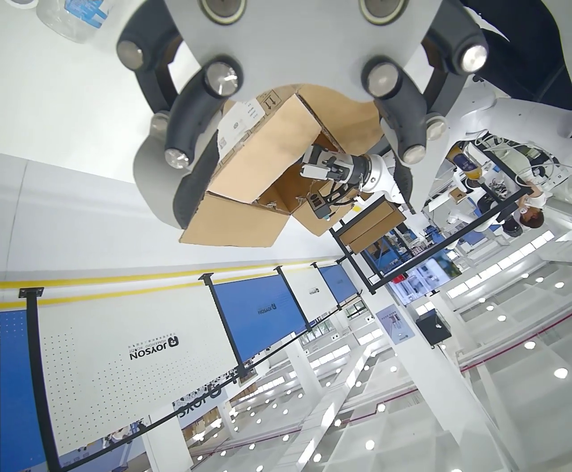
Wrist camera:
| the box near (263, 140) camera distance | 0.37 m |
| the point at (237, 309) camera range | 2.57 m |
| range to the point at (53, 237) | 1.16 m |
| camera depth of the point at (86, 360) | 1.41 m |
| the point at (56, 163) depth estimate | 0.37 m |
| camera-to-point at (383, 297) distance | 4.17 m |
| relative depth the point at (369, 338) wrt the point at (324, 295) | 1.30 m |
